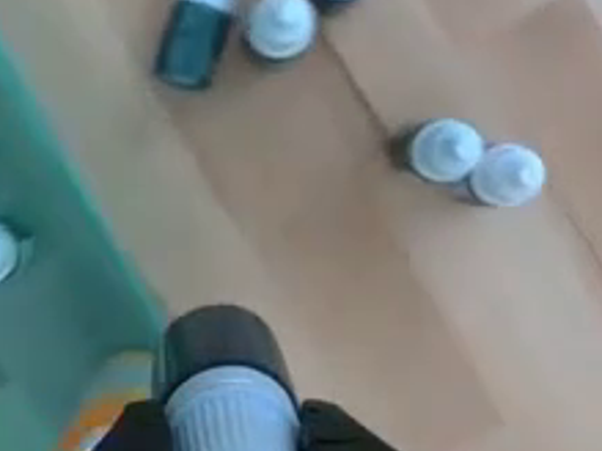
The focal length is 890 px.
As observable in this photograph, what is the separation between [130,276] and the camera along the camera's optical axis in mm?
287

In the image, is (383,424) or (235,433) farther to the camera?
(383,424)

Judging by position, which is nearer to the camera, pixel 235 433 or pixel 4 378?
pixel 235 433

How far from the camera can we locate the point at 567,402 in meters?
0.309

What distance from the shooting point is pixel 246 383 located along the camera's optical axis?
0.103 meters

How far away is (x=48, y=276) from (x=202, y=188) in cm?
5.8

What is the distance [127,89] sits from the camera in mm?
285

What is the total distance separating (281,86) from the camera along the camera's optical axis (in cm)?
29.2

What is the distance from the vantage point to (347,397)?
11.75 inches

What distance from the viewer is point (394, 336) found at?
30.0 cm

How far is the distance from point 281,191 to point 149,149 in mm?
44

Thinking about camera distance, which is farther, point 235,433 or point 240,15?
point 240,15

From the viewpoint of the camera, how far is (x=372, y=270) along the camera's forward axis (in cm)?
29.8

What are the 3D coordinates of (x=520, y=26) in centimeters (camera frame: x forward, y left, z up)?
(30.2, -6.7, 6.2)

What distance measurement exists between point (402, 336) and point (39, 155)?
132 mm

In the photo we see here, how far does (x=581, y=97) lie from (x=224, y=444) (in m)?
0.241

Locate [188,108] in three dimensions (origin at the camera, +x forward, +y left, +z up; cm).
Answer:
(28.8, 3.7, 3.7)

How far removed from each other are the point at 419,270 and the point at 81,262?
11.0cm

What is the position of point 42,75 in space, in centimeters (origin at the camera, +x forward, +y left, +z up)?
(28.1, 8.3, 4.8)

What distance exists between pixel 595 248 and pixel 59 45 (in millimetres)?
185

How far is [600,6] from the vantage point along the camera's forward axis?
305 millimetres
